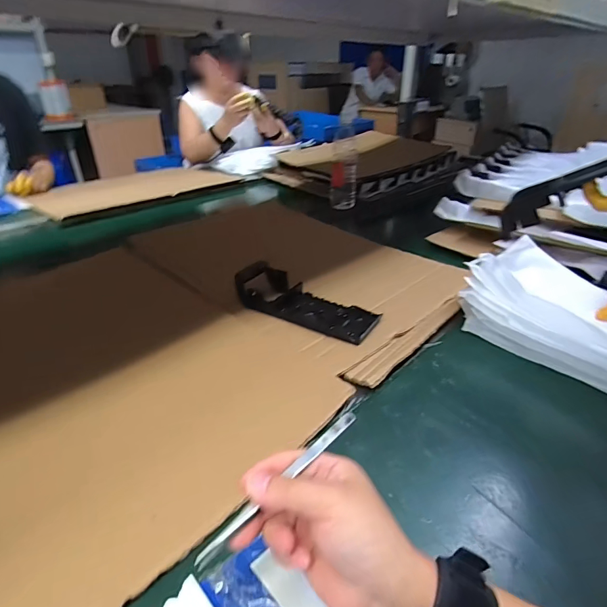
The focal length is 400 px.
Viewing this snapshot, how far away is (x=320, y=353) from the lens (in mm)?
500

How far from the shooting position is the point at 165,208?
112.2 centimetres

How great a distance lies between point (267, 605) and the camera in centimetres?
27.9

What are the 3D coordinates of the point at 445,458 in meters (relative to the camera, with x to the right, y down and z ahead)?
(0.141, 0.155, 0.397)

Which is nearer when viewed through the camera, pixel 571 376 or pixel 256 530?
pixel 256 530

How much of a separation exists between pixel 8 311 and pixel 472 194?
0.899 metres

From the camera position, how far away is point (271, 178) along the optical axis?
1361 mm

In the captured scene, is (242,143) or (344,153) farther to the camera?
(242,143)

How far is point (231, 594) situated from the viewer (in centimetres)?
28.3

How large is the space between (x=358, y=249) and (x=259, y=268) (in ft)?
0.980

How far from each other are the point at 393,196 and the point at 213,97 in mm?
996

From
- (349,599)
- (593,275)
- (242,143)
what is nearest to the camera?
(349,599)

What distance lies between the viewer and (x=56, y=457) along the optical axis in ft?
1.297

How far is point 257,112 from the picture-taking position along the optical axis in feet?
4.888

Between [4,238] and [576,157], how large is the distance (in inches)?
55.04

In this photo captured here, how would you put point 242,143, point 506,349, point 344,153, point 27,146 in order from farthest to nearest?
point 242,143
point 27,146
point 344,153
point 506,349

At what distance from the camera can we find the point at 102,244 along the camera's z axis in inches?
41.75

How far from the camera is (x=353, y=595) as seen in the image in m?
0.217

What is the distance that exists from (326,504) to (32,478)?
305 mm

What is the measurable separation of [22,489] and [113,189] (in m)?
1.197

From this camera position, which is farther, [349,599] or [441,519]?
[441,519]

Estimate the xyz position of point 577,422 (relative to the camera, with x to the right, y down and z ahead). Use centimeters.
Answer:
(30.0, 13.0, 43.6)

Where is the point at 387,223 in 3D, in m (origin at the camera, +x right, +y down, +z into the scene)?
(0.260, -0.250, 1.236)
